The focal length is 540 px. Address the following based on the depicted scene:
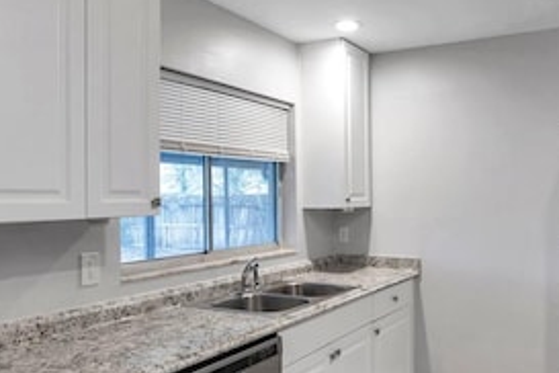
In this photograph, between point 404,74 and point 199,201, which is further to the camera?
point 404,74

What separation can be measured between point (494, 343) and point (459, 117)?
147 centimetres

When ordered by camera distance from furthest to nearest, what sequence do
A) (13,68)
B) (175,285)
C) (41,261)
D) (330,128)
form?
(330,128) → (175,285) → (41,261) → (13,68)

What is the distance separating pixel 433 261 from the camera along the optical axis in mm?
3467

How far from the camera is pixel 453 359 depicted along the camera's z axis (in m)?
3.36

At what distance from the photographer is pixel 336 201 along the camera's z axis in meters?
3.40

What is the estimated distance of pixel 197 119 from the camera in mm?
2829

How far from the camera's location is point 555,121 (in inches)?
119

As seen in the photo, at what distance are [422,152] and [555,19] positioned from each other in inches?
45.2

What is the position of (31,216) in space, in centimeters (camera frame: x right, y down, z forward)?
(-70, 9, 170)

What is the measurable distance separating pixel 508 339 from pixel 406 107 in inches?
65.2

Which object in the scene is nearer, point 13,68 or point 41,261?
point 13,68

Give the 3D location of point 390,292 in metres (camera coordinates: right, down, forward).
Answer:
(0.69, 0.63, 3.13)

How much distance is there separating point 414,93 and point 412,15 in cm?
75

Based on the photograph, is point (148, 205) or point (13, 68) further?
point (148, 205)

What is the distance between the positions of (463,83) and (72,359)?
274cm

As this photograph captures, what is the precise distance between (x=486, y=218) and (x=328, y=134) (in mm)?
1148

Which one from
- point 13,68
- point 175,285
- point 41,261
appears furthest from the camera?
point 175,285

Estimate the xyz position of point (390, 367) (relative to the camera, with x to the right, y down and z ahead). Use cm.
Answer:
(68, 108, 311)

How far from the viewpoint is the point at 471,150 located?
10.9 feet

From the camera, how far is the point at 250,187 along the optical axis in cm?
334

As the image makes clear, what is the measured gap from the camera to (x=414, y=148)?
140 inches

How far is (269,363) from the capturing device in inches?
80.5
